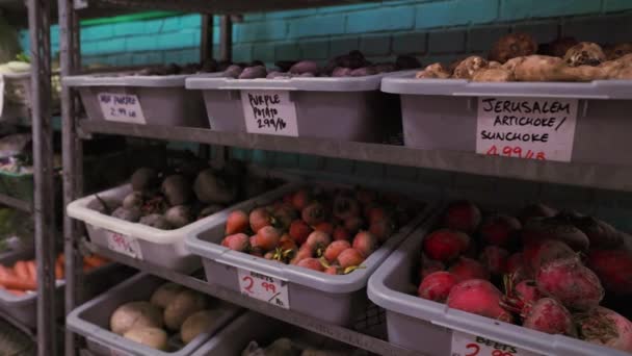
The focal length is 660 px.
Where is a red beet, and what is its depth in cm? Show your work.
Pixel: (478, 299)
Edge pixels: (451, 289), (512, 318)
Size in pixels = sqrt((512 - 451)^2 + (318 - 289)^2) = 68 px
Real size ≈ 10.5 cm
Distance = focal length * real size / size in pixels = 660 * 10.5 / 68 = 101.9 cm
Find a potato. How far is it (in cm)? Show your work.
Pixel: (135, 316)
Edge pixels: (110, 321), (159, 312)
Size in pixels = sqrt((159 - 110)^2 + (321 - 312)^2) = 50 px
Real size ≈ 11.8 cm
Distance = focal length * real size / size in pixels = 660 * 11.8 / 50 = 155.8 cm
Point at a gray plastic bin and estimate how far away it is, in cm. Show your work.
Pixel: (298, 279)
Edge pixels: (188, 248), (367, 279)
Size in pixels = sqrt((367 - 188)^2 + (279 - 248)^2) = 182 px
Real size ≈ 32.8 cm
Distance = focal length * real size / size in pixels = 660 * 32.8 / 182 = 118.9 cm
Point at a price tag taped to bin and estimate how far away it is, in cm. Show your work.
Pixel: (526, 127)
Edge pixels: (477, 126), (574, 129)
Size in pixels = sqrt((574 - 477)^2 + (129 - 126)^2) = 97 px
Real size ≈ 14.1 cm
Distance = focal length * real size / size in pixels = 660 * 14.1 / 97 = 95.9 cm
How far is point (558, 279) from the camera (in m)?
1.007
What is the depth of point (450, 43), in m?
1.651
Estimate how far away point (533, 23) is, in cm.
153.4
